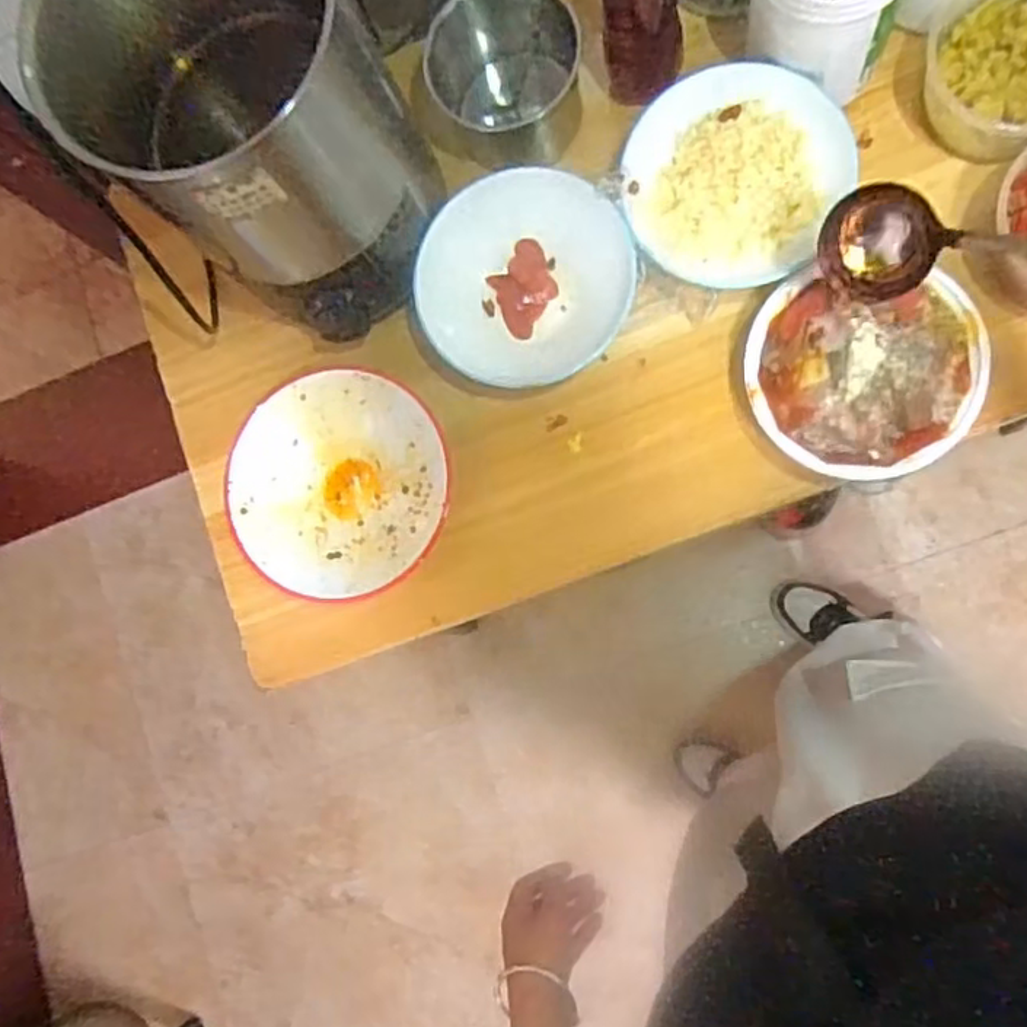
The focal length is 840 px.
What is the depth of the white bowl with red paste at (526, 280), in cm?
67.7
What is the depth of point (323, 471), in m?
0.676
